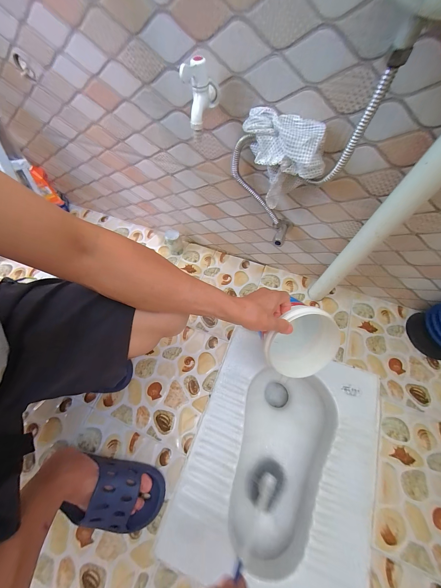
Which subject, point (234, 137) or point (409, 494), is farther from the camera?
point (409, 494)

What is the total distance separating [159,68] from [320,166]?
334 millimetres

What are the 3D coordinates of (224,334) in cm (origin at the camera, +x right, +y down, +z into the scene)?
(1.3, 12.4, 63.4)

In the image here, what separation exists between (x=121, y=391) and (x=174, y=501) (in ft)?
0.917

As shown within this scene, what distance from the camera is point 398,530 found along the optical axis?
0.446 metres

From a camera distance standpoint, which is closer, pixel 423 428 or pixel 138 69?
pixel 138 69

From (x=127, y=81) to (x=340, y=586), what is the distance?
1.074m

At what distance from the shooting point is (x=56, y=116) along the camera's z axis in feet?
1.770

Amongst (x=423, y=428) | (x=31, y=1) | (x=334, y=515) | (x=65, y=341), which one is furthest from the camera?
(x=423, y=428)

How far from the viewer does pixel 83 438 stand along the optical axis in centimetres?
52.4

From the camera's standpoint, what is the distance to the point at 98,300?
0.340 metres

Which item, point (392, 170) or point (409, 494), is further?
point (409, 494)

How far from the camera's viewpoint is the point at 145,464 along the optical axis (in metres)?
0.495

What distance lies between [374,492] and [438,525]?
0.418ft

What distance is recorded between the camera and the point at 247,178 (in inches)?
19.29

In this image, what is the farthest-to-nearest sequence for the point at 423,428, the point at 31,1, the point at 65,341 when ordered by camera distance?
1. the point at 423,428
2. the point at 31,1
3. the point at 65,341

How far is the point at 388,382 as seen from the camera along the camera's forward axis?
1.863ft

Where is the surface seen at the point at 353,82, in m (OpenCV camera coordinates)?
(0.193, -0.308, 0.304)

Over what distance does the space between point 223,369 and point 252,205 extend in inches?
17.91

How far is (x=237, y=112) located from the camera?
1.262 ft

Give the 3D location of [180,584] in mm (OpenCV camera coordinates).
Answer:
(-78, 575, 412)

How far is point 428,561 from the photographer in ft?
1.395

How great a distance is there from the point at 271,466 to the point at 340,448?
0.187 meters
